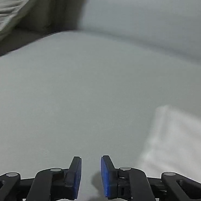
Tell me how far into the scene the grey sofa at pixel (x=64, y=97) sits, measured from the camera. In centimetres, please. Leave out the unit.
32.3

Between the spot at (x=72, y=3) and the spot at (x=181, y=188), what's closest to the camera?
spot at (x=181, y=188)

Distance from the grey sofa at pixel (x=64, y=97) to the spot at (x=72, y=3)? In centimetres, please. Leave out the unit.
42.6

